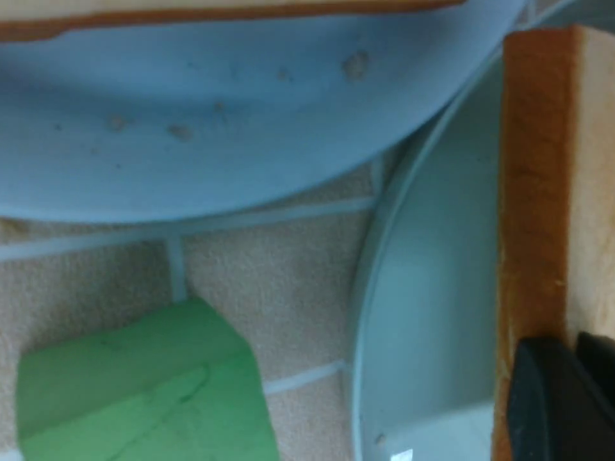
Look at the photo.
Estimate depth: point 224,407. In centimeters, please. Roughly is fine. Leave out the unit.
9

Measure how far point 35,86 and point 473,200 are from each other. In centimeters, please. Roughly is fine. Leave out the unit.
10

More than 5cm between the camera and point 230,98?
yes

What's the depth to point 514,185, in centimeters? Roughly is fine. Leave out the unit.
11

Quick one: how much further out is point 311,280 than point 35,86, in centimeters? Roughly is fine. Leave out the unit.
3

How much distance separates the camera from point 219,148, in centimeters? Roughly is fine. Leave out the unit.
11

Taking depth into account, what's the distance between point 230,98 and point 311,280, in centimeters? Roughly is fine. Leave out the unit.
4

